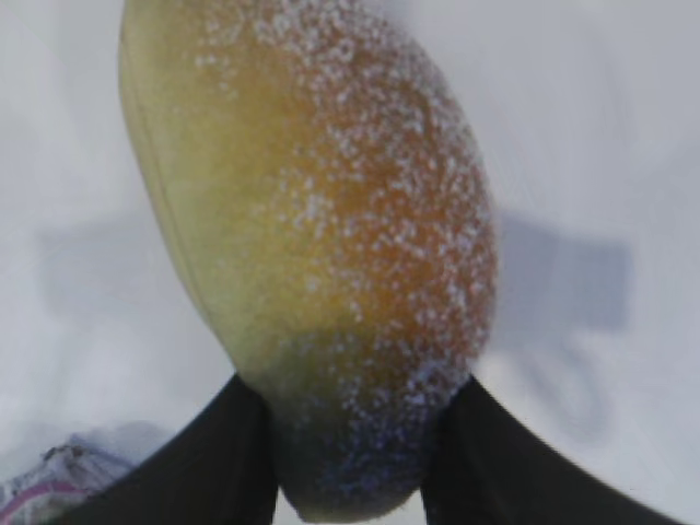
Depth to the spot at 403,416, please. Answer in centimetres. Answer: 8.3 cm from the camera.
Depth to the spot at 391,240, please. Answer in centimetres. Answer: 7.4 cm from the camera.
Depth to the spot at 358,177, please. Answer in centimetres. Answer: 7.3 cm from the camera.
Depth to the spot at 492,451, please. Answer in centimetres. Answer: 7.5 cm from the camera.
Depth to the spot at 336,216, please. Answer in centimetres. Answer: 7.3 cm from the camera.
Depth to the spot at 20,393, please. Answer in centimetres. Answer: 15.4 cm from the camera.
